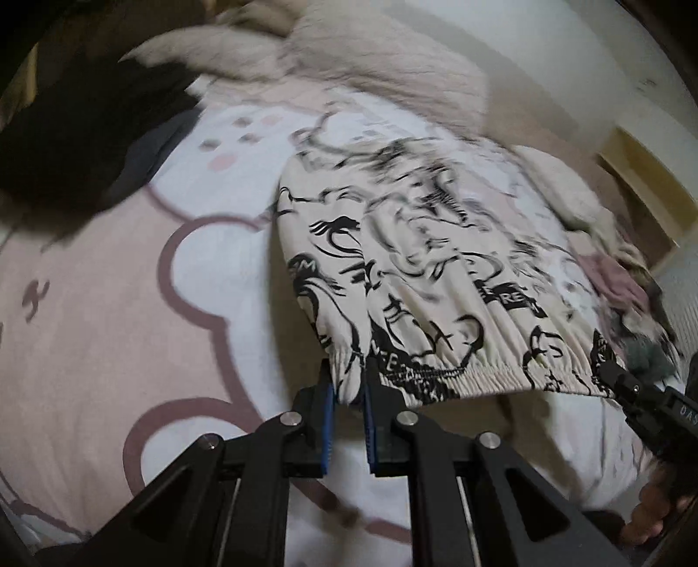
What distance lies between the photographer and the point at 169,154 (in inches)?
8.79

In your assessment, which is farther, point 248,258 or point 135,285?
point 248,258

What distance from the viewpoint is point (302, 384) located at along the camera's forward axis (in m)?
0.15

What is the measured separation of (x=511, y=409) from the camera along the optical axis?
19.3 cm

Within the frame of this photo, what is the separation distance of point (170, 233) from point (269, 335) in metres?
0.12

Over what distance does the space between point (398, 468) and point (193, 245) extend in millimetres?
198

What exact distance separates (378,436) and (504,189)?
65.0 centimetres

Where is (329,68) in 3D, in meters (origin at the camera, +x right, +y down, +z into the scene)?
(-0.046, -0.639, 0.542)

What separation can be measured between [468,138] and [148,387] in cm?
91.5

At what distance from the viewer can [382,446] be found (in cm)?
6.9

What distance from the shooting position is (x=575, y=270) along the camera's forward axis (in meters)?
0.45

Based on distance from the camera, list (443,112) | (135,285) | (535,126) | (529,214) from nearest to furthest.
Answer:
(135,285) < (529,214) < (443,112) < (535,126)

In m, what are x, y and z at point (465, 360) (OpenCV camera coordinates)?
(0.067, 0.035, 0.138)

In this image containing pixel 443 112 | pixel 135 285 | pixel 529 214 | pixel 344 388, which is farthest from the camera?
pixel 443 112

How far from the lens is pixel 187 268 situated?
16.8 centimetres

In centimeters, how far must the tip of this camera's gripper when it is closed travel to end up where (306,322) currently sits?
5.9

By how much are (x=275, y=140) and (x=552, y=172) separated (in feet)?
2.66

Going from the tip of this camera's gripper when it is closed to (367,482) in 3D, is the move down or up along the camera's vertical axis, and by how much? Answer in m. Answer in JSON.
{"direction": "down", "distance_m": 0.073}

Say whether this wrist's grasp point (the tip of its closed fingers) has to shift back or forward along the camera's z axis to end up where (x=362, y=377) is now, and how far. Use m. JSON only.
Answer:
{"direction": "back", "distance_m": 0.025}

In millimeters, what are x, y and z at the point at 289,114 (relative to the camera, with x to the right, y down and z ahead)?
(-97, -310, 372)

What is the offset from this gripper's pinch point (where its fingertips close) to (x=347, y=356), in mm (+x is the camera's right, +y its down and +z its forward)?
(1, -10, -19)

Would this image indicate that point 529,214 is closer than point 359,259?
No

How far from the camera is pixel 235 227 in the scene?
0.678ft

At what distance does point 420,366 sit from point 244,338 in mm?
105

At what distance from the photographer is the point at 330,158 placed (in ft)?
1.00

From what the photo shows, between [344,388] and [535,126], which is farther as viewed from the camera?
[535,126]

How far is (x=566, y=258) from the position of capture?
45.8cm
